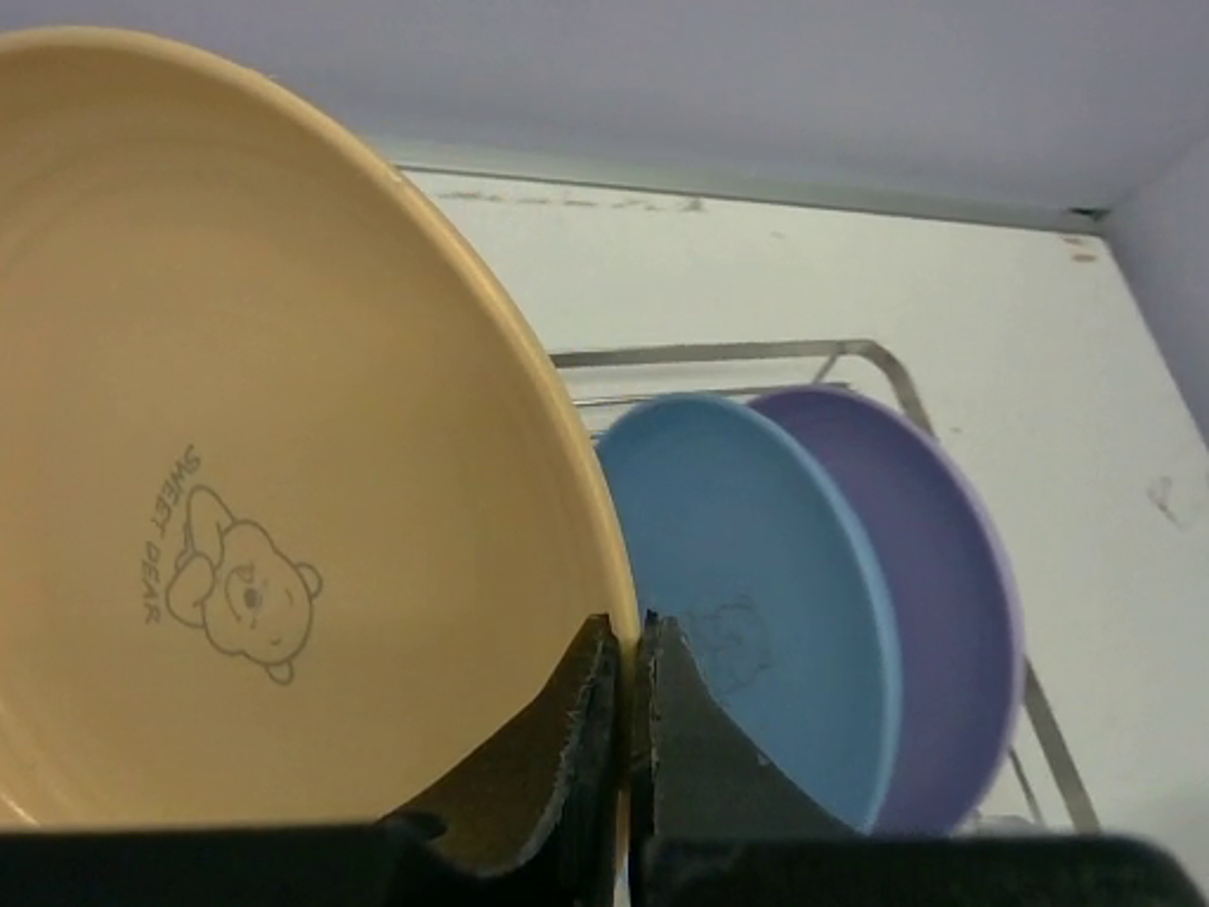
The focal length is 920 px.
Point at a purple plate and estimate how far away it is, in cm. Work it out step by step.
Position in the image: (945, 565)
Opposite edges: (852, 392), (975, 809)
Size in the image = √((975 − 852)² + (809 − 392)²) = 435 px
Physical size ≈ 16.1 cm
Distance = focal length × physical size ÷ size in the image = 920 × 16.1 ÷ 435 = 34.1 cm
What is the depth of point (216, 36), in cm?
46.1
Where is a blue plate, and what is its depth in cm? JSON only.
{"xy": [749, 549], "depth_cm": 35.8}
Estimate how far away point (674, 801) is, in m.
0.08
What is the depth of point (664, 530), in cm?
39.3
